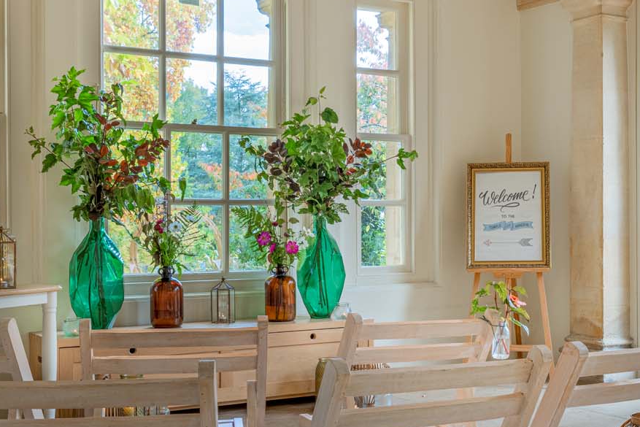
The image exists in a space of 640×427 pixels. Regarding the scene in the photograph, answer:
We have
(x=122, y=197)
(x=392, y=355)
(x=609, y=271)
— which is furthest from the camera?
(x=609, y=271)

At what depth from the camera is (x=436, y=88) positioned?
6959mm

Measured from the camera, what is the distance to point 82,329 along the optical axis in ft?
8.95

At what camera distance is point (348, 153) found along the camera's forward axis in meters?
6.10

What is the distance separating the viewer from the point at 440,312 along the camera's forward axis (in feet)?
22.8

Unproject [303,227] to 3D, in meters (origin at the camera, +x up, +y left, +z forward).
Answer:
(-0.10, 0.10, 6.41)

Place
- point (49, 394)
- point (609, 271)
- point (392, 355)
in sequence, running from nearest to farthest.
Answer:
point (49, 394)
point (392, 355)
point (609, 271)

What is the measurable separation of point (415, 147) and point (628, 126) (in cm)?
152

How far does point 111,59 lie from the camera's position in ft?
19.7

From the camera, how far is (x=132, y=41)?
6.08 m

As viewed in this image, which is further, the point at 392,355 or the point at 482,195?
the point at 482,195

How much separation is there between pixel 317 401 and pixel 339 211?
4.69 meters

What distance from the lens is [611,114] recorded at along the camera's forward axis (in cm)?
654

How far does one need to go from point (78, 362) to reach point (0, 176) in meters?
1.18

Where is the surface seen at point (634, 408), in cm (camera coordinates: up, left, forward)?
(-118, -191, 561)

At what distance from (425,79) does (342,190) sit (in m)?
1.42

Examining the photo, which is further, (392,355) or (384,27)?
(384,27)

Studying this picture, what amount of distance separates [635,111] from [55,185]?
3866 mm

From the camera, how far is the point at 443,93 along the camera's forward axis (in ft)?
22.9

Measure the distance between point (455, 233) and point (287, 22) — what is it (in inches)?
77.4

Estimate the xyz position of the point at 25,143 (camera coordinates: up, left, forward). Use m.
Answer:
(0.40, 1.68, 5.68)

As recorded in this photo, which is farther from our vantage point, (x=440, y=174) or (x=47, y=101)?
(x=440, y=174)

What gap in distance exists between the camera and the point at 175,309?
562 cm
